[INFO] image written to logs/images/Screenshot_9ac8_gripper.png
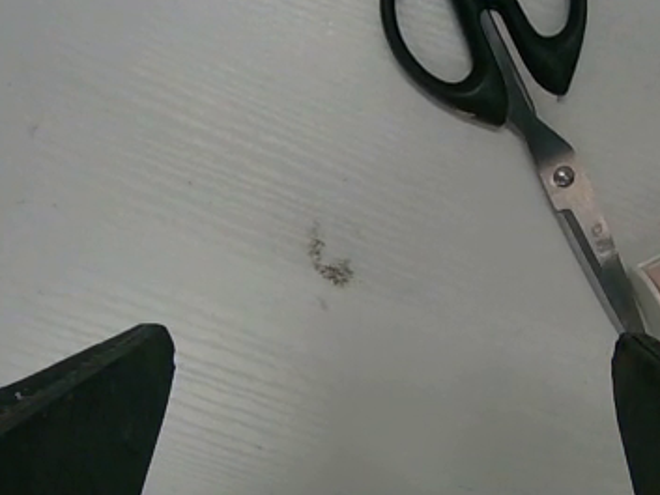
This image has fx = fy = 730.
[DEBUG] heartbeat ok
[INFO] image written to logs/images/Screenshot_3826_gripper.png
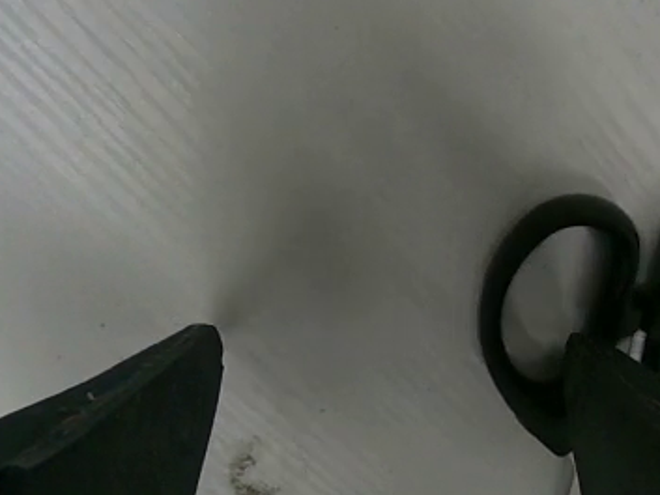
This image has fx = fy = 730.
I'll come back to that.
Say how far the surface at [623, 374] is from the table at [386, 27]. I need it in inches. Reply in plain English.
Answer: That's roughly 3 inches.
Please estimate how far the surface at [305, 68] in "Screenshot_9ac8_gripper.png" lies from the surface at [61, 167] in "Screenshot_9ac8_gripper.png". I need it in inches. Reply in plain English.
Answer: Best guess: 3 inches.
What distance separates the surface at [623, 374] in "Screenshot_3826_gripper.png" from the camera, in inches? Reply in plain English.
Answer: That's 4 inches.
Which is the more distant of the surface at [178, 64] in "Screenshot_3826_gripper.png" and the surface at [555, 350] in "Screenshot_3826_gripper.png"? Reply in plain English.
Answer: That would be the surface at [555, 350] in "Screenshot_3826_gripper.png".
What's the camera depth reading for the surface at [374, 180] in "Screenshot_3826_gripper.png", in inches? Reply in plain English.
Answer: Roughly 5 inches.
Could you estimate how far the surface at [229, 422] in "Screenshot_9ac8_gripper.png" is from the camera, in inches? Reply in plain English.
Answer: Maybe 10 inches.
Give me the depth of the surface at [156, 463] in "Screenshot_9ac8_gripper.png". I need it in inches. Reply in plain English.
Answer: 10 inches from the camera.
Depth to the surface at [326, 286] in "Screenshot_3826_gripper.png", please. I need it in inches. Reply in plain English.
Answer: 6 inches or so.
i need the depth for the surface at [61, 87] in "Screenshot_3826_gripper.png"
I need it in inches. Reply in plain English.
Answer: It's 5 inches away.
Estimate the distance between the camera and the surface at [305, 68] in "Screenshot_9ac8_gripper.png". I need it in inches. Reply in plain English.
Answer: It's roughly 9 inches from the lens.
